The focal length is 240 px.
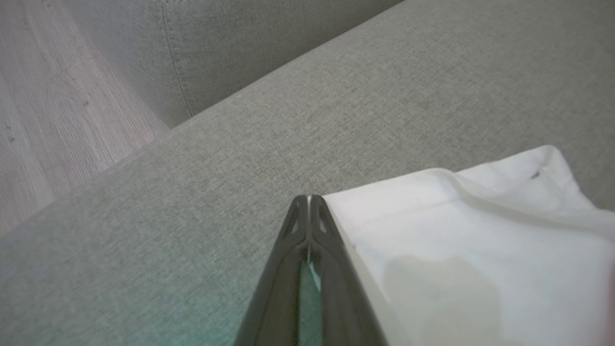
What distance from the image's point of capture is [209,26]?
18.8cm

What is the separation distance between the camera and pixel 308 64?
0.138m

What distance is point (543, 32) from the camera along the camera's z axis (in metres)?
0.145

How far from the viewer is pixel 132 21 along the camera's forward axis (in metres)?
0.170

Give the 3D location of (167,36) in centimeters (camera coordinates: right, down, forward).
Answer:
(-11.0, -11.6, 17.9)

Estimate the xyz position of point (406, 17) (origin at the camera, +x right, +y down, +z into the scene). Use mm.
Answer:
(65, -109, 149)

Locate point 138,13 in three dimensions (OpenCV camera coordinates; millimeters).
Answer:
(-126, -127, 167)

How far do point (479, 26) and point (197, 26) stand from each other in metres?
0.206

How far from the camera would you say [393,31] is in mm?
145

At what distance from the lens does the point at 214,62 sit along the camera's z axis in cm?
20.8

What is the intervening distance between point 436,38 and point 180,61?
0.196m

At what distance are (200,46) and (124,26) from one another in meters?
0.055

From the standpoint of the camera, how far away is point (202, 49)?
0.196 metres

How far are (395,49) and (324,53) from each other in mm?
43

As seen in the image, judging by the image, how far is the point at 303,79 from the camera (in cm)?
13.3

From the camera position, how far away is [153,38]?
0.585ft
